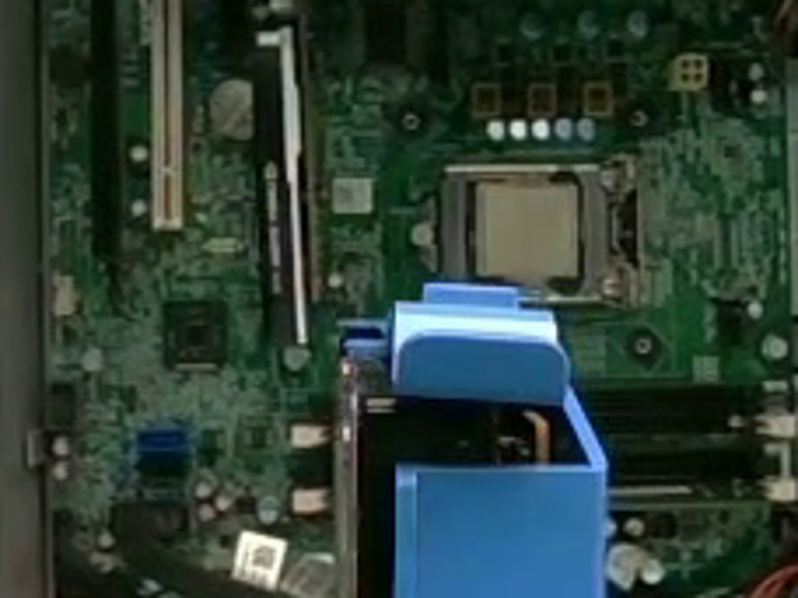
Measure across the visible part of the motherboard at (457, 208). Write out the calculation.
True size: about 24.0 cm
Opposite edges: (52, 212), (787, 206)
Size in pixels = sqrt((787 - 52)^2 + (212 - 206)^2) = 735 px
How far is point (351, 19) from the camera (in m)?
0.46
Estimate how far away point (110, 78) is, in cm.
44.8
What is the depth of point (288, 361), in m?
0.45
